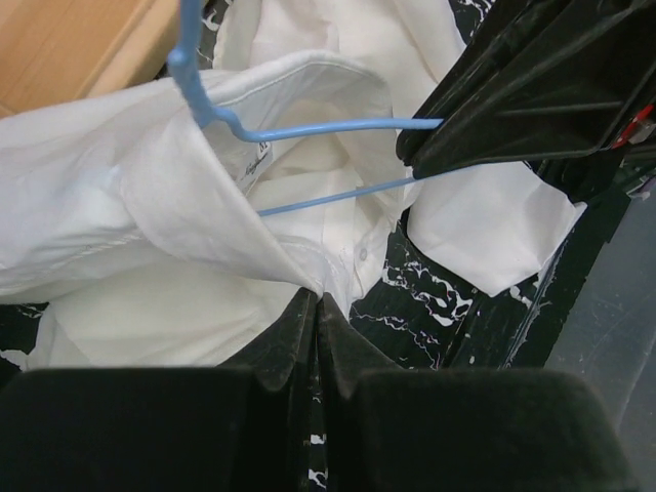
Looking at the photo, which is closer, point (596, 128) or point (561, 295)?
point (596, 128)

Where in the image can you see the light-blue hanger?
(328, 129)

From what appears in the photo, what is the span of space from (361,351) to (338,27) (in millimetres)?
257

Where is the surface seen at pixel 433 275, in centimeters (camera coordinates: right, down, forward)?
(11.4, 2.7, 40.7)

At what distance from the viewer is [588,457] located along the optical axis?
29 mm

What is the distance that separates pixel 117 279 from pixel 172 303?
0.139 ft

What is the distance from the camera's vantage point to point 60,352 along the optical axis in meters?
0.28

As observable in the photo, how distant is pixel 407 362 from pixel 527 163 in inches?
9.42

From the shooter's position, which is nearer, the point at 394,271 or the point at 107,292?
the point at 107,292

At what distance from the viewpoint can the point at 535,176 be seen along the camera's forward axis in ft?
1.33

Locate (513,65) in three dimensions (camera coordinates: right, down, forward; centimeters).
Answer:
(6.7, -6.4, 13.9)

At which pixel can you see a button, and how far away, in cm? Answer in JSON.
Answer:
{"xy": [362, 253], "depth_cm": 35.0}

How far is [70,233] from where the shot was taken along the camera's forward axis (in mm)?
176

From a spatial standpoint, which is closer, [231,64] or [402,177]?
[402,177]

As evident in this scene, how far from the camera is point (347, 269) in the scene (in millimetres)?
329

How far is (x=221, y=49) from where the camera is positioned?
1.047 ft

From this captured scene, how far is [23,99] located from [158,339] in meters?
0.20

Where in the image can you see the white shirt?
[134, 196]

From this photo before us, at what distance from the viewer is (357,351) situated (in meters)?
0.09

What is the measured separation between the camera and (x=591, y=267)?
0.48 metres

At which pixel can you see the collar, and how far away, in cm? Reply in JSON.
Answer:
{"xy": [309, 77], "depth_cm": 16.6}
